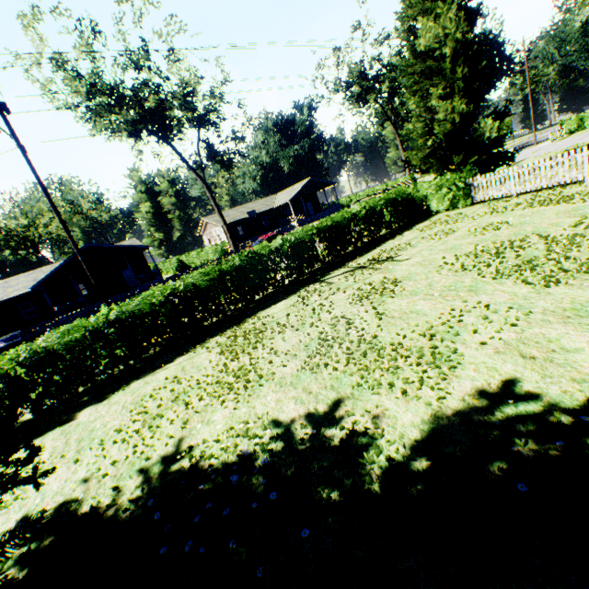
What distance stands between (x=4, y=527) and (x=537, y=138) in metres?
73.5

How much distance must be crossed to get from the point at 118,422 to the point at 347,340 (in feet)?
17.7

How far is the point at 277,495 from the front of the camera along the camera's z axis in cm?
344

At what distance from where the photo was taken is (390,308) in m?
7.18

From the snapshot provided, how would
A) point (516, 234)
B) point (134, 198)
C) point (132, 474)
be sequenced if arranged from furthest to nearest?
point (134, 198) → point (516, 234) → point (132, 474)

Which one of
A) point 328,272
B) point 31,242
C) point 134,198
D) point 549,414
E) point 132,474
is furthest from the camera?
point 134,198

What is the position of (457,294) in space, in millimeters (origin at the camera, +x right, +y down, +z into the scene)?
(3683, 10, 6641)

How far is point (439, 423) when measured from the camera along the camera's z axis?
362 centimetres

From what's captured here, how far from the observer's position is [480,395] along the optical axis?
3.80m

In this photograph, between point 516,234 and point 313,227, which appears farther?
point 313,227

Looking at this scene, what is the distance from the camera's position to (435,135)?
63.3ft

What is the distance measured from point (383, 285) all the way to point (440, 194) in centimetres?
1040

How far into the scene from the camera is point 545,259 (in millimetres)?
6562

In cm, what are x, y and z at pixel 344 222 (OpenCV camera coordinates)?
(242, -349, 1423)

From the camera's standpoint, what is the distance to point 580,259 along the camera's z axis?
624cm

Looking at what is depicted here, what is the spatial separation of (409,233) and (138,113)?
89.7ft

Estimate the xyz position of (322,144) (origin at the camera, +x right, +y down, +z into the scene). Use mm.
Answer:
(5775, -30770, 60594)

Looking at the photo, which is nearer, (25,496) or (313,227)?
(25,496)

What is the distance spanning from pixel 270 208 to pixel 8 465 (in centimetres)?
4810

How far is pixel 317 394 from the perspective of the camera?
501 centimetres

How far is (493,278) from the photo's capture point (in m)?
6.70

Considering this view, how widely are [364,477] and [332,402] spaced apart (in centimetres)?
148

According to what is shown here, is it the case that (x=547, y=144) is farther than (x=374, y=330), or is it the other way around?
(x=547, y=144)
